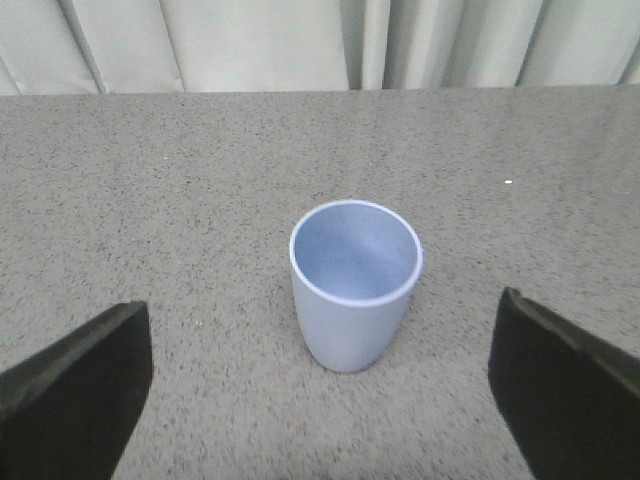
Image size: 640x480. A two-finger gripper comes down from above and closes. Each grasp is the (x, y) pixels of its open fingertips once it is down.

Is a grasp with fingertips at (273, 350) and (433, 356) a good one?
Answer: No

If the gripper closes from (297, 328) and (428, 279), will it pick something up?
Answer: Yes

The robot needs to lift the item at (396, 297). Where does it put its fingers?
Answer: [[281, 266], [424, 288]]

